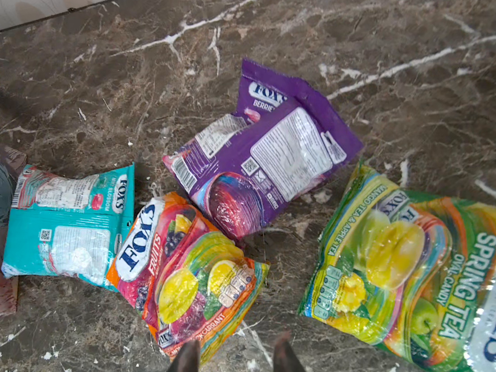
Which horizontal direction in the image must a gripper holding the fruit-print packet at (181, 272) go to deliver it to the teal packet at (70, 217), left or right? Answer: left
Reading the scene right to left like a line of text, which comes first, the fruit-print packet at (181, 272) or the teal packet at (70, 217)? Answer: the fruit-print packet
